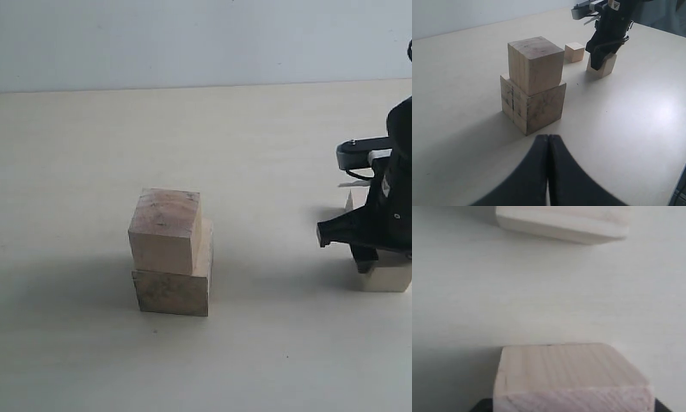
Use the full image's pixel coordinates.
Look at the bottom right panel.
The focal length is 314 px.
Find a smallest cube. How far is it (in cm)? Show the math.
Location: (560, 217)
Endpoints: (496, 217), (628, 217)
Size in pixels = 628 - 496 = 132 px
Physical size ≈ 4.0 cm
Depth = focal length · physical size / size in pixels = 314 · 4.0 / 132 = 9.5 cm
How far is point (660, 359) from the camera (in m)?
0.149
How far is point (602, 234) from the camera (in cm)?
9.6
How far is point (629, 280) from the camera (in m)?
0.140
